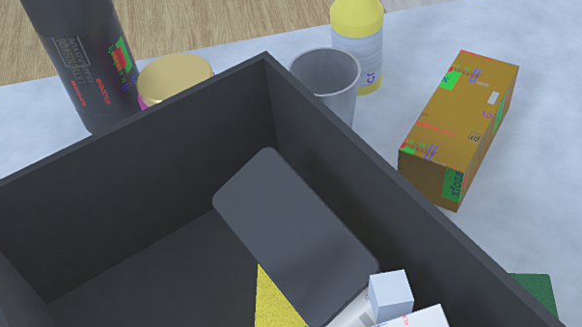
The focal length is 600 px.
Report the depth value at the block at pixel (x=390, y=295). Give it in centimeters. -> The depth is 44.1 cm.
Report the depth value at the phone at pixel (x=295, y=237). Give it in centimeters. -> The depth is 49.6 cm.
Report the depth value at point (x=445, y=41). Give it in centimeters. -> The depth is 82.8 cm.
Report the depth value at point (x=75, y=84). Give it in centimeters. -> The depth is 70.0 cm.
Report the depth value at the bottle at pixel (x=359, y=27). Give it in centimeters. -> The depth is 69.1 cm.
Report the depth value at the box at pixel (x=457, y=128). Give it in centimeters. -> The depth is 62.6 cm.
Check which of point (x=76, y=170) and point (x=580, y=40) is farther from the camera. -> Point (x=580, y=40) is the more distant one.
